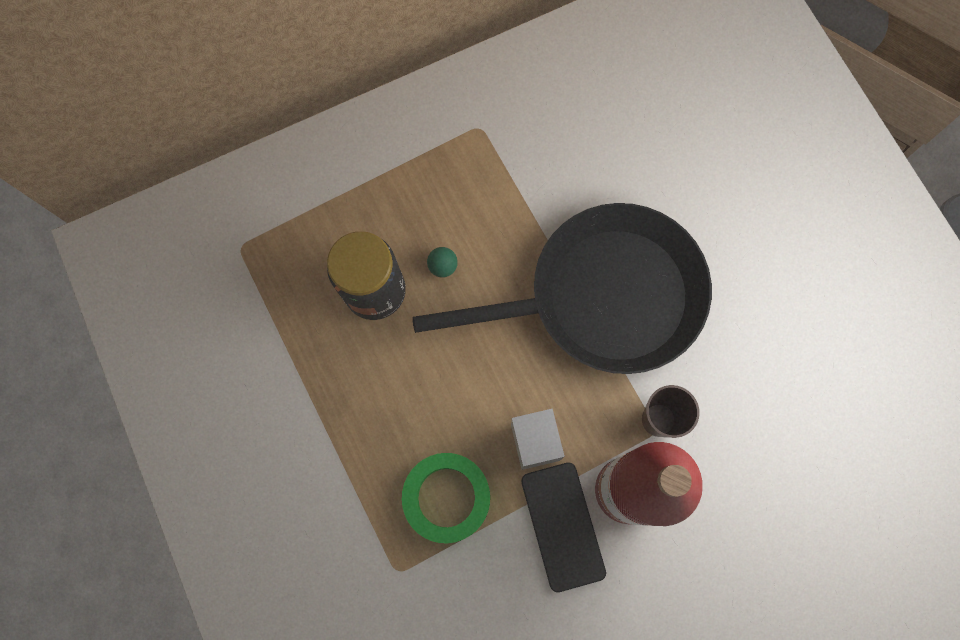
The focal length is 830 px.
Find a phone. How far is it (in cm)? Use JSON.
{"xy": [563, 527], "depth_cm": 109.0}
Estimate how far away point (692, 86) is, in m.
1.240
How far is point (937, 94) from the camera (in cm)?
158.2
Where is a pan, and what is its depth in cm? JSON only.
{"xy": [611, 290], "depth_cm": 116.6}
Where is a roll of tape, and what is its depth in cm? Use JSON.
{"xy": [414, 490], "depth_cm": 109.0}
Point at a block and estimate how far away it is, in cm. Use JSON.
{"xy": [537, 439], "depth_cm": 104.3}
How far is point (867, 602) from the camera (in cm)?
106.8
